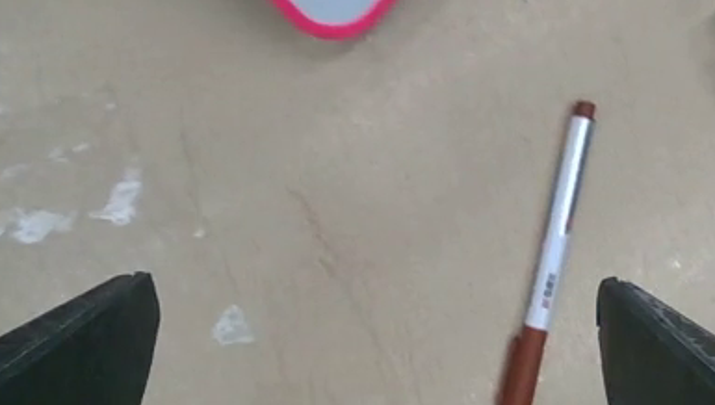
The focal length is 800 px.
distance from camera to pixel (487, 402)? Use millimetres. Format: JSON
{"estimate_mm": 347}

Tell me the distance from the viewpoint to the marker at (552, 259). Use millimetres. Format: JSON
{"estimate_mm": 343}

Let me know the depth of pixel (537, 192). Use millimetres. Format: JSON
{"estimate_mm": 347}

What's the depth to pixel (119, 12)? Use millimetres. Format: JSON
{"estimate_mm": 338}

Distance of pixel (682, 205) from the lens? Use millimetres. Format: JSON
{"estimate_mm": 350}

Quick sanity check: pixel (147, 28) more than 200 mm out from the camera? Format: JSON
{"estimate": true}

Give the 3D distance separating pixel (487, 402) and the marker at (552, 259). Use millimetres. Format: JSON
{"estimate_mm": 68}

